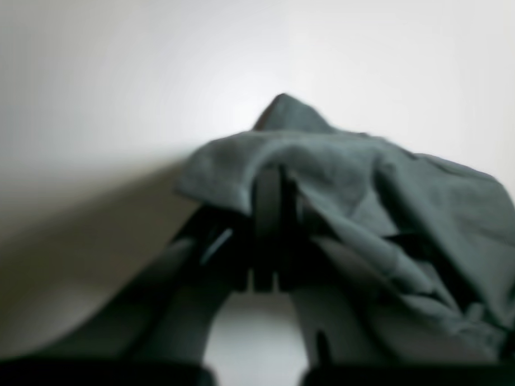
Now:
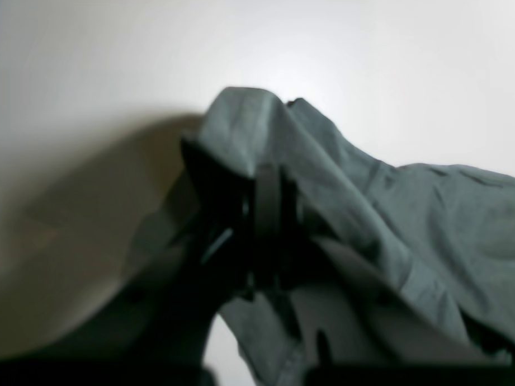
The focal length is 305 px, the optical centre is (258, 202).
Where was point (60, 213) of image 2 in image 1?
[18, 265]
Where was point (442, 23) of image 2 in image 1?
[377, 48]
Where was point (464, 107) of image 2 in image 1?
[406, 122]
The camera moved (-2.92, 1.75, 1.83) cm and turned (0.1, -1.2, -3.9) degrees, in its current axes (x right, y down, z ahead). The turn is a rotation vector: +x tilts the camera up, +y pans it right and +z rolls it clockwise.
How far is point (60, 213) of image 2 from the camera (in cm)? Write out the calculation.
Same point in image 1: (18, 265)
Lens distortion: small
Corrected for the turn = (18, 265) rotated by (-0.1, 1.2, 3.9) degrees = (24, 249)
Disparity in x = 24 − 60 = -36 px
Pixels from centre = 24 − 258 = -234 px
Depth = (focal length × move right − pixels from centre × move ahead) / disparity = (305 × (-2.92) − (-234) × 1.83) / (-36) = (-890.6 − (-428.22)) / (-36) = -462.38 / (-36) = 12.8 cm
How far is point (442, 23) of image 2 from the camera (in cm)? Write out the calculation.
Same point in image 1: (377, 48)
Lens distortion: small
Corrected for the turn = (377, 48) rotated by (-0.1, 1.2, 3.9) degrees = (395, 56)
Disparity in x = 395 − 442 = -47 px
Pixels from centre = 395 − 258 = 137 px
Depth = (focal length × move right − pixels from centre × move ahead) / disparity = (305 × (-2.92) − 137 × 1.83) / (-47) = (-890.6 − 250.71) / (-47) = -1141.31 / (-47) = 24.3 cm
